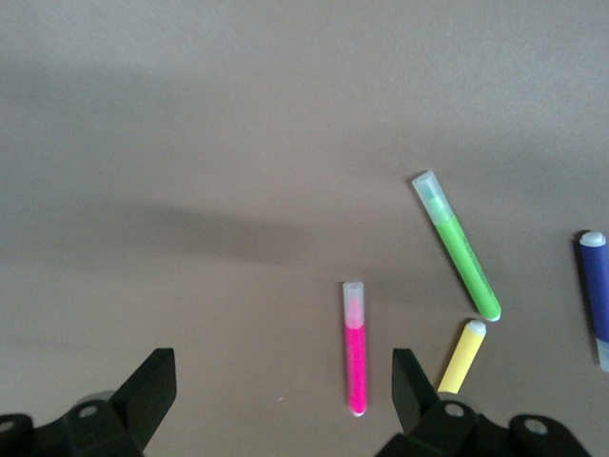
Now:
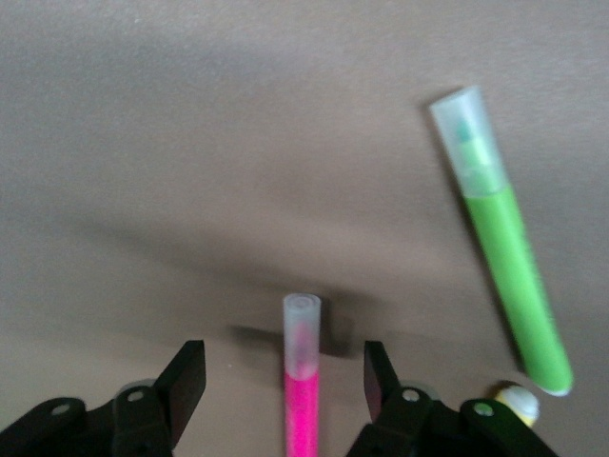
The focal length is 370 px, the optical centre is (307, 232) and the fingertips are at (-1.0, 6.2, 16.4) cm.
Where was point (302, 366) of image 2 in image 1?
[355, 320]
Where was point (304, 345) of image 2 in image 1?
[357, 308]
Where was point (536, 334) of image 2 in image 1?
[478, 289]
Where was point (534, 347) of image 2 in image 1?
[479, 297]
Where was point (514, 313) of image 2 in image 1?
[466, 280]
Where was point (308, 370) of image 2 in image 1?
[359, 323]
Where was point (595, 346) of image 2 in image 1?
[510, 291]
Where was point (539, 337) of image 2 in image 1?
[480, 290]
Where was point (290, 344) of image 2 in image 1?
[348, 309]
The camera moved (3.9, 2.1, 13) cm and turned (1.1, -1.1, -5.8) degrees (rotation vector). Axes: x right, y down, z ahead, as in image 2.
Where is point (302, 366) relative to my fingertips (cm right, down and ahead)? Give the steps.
In image 1: (355, 320)
Lens distortion: small
Without the rotation = (355, 320) rotated by (-1.1, 1.1, 5.8) degrees = (353, 333)
Parallax in x = 353 - 302 = 51 px
Pixels from centre = 353 - 307 = 46 px
Depth = (focal length * move right - pixels from centre * move ahead) / parallax = (370 * 3.9 - 46 * 13) / 51 = (1443 - 598) / 51 = 845 / 51 = 16.6 cm
Right of the camera = (x - centre x) * depth / focal length = (302 - 307) * 16.6 / 370 = -0.2 cm
Down from the camera = (y - centre y) * depth / focal length = (366 - 232) * 16.6 / 370 = 6.0 cm
Offset = (right, down, depth) - fingertips = (-0.2, 6.0, 16.6) - (-1.0, 6.2, 16.4) = (0.8, -0.2, 0.2) cm
Between the fingers? yes
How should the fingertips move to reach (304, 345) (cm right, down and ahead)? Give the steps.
In image 1: (357, 308)
Lens distortion: small
Without the rotation = (357, 308) rotated by (-1.1, 1.1, 5.8) degrees = (356, 321)
Parallax in x = 356 - 304 = 52 px
Pixels from centre = 356 - 307 = 49 px
Depth = (focal length * move right - pixels from centre * move ahead) / parallax = (370 * 3.9 - 49 * 13) / 52 = (1443 - 637) / 52 = 806 / 52 = 15.5 cm
Right of the camera = (x - centre x) * depth / focal length = (304 - 307) * 15.5 / 370 = -0.1 cm
Down from the camera = (y - centre y) * depth / focal length = (345 - 232) * 15.5 / 370 = 4.7 cm
Offset = (right, down, depth) - fingertips = (-0.1, 4.7, 15.5) - (-1.0, 6.2, 16.4) = (0.9, -1.5, -0.9) cm
Between the fingers? maybe
